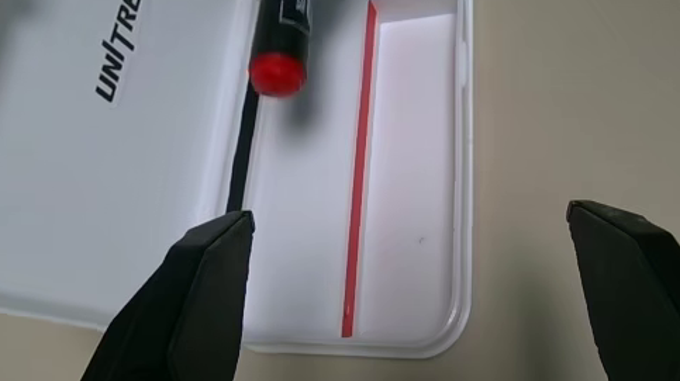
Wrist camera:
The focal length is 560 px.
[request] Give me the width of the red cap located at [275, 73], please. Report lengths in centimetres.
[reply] 1.8 cm.
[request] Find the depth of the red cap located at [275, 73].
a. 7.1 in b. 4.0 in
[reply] a.
